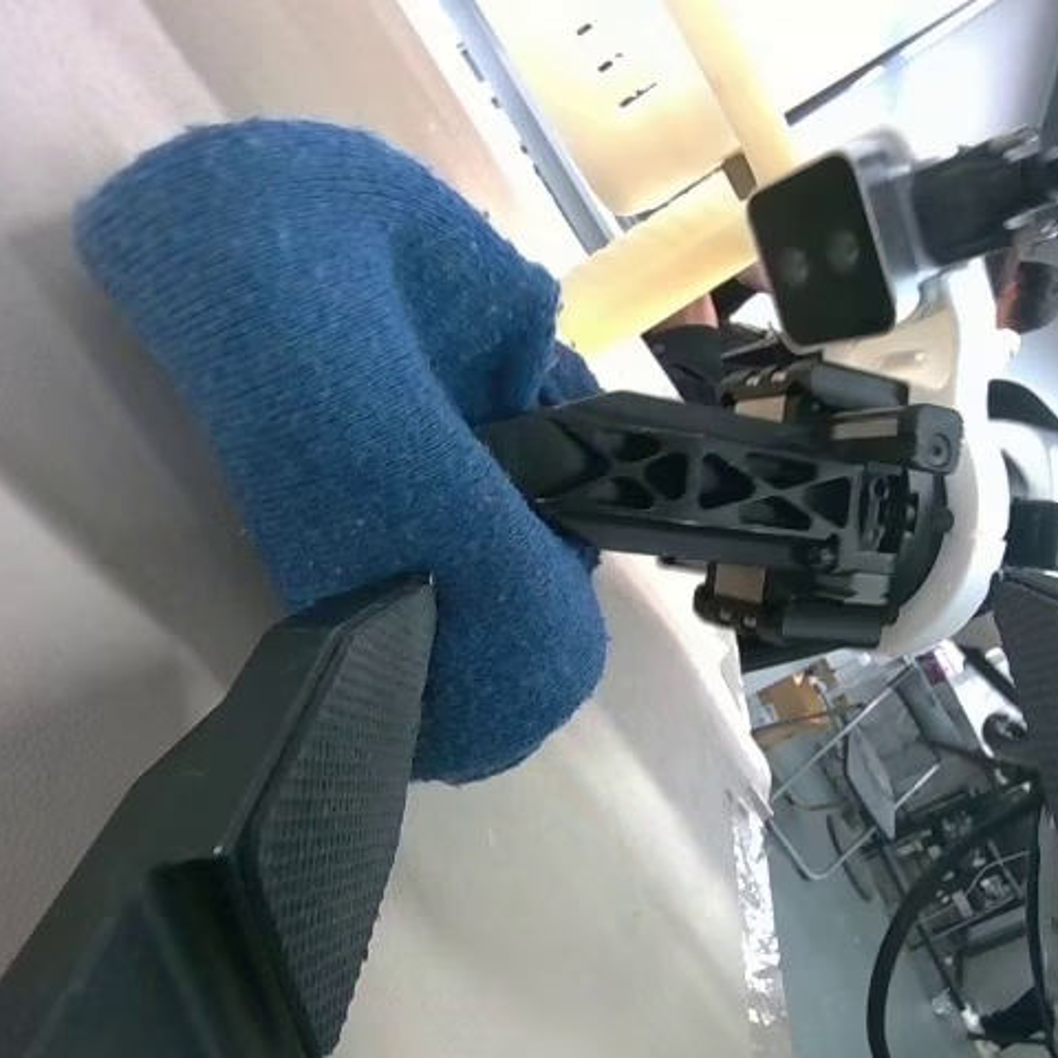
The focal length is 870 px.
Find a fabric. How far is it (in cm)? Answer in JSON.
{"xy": [336, 314], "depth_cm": 10.0}
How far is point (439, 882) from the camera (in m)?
0.11
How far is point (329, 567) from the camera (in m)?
0.10
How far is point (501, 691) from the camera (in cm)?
11.5
